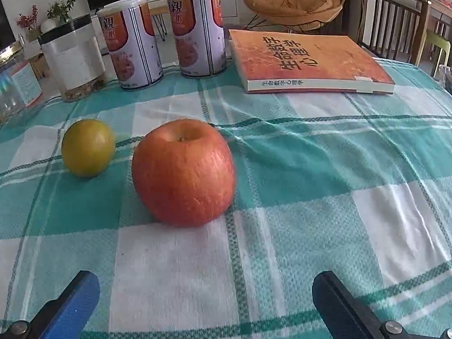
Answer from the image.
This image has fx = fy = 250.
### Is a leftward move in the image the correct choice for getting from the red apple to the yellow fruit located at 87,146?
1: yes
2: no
1: yes

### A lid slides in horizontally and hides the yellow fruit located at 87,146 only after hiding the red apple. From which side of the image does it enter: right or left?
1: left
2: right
2: right

